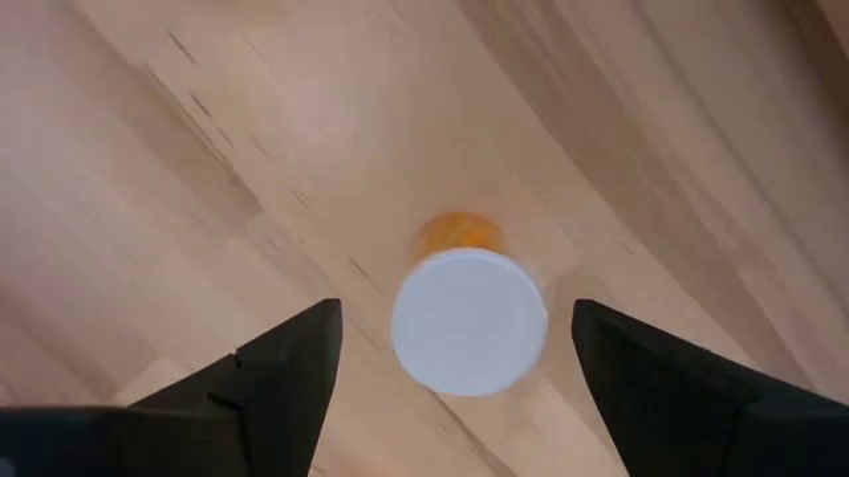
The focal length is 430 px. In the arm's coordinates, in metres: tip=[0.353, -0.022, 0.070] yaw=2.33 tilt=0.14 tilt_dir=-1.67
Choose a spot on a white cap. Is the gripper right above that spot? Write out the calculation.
White cap: pixel (470, 322)
Where the gripper would land: (463, 296)
Error right in the image ≈ 0.002 m
Error up in the image ≈ -0.008 m
Image right, in the arm's axes = (cos(yaw), sin(yaw)) = (cos(2.33), sin(2.33)) = (-0.688, 0.725)
Image up, in the arm's axes = (-sin(yaw), cos(yaw)) = (-0.725, -0.688)
Move = error right × image right + error up × image up = 0.002 × (-0.688, 0.725) + (-0.008) × (-0.725, -0.688) = (0.004, 0.007) m
Target = tip + move = (0.353, -0.022) + (0.004, 0.007) = (0.357, -0.015) m
Distance to move = √(0.004² + 0.007²) = 0.008 m
Lined up (within 0.02 m)? 0.008 < 0.02, so yes
